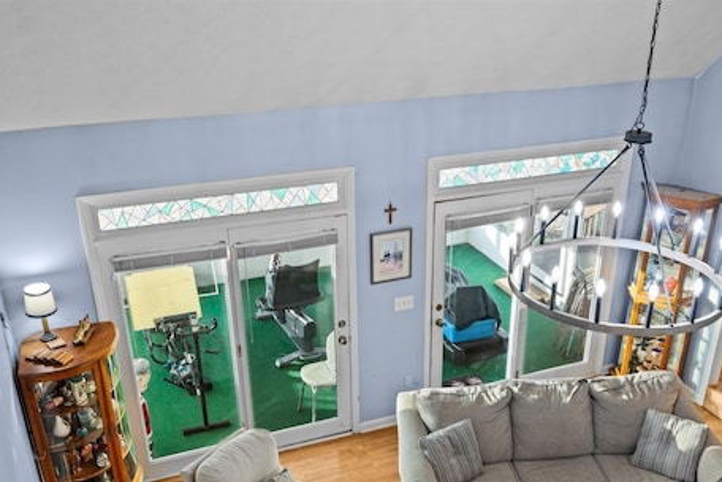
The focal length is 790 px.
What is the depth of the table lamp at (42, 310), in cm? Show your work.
Opposite edges: (34, 282), (49, 342)
True size ≈ 38.1 cm
Apparent size = sqrt((49 - 34)^2 + (342 - 282)^2) = 62 px
Depth = focal length * true size / apparent size = 790 * 38.1 / 62 = 485.5 cm
